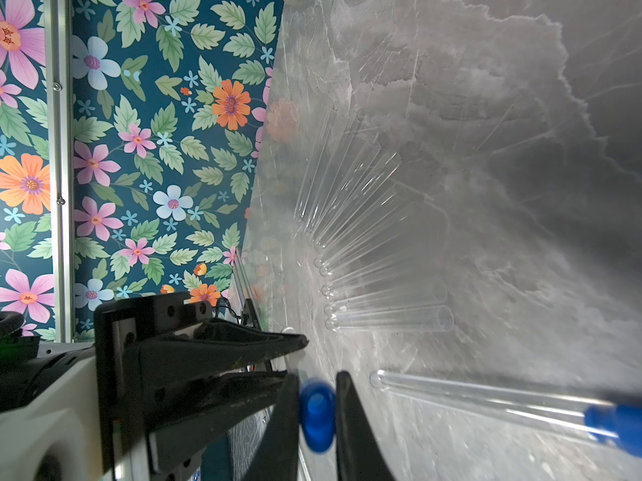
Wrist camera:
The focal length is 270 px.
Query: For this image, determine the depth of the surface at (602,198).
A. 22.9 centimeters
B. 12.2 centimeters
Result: B.
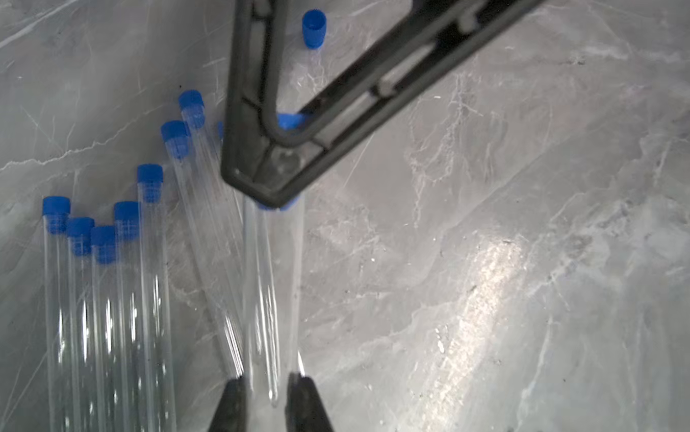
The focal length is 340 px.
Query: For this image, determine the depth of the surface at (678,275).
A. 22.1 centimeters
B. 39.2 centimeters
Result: A.
